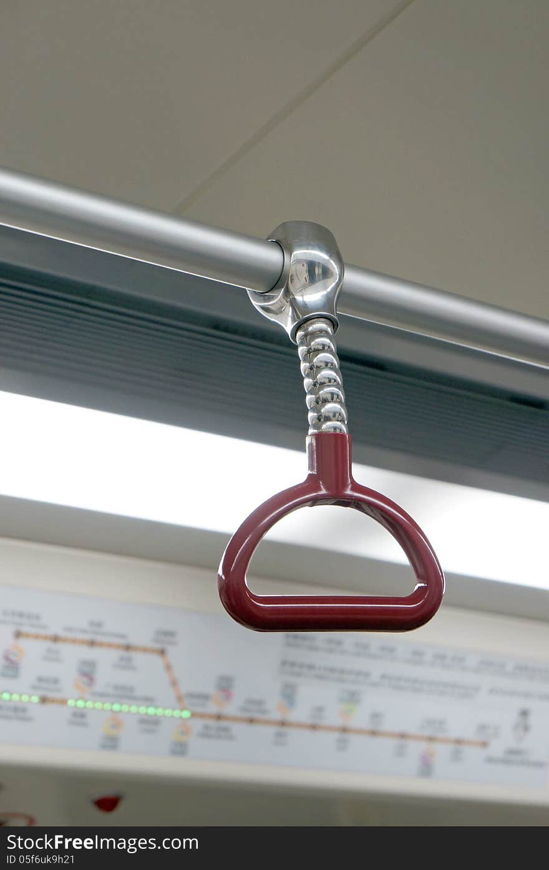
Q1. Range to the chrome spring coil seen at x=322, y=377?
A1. 69.1 cm

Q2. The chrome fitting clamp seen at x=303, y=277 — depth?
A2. 72.9 cm

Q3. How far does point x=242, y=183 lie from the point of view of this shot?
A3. 108.4 cm

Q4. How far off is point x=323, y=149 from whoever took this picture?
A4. 105.8 cm

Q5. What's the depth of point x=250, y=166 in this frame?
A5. 106.6 cm

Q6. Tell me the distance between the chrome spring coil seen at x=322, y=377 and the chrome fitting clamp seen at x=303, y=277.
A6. 7.2 cm

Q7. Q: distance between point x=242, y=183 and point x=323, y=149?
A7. 7.8 cm

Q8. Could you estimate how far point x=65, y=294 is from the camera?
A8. 101.0 cm

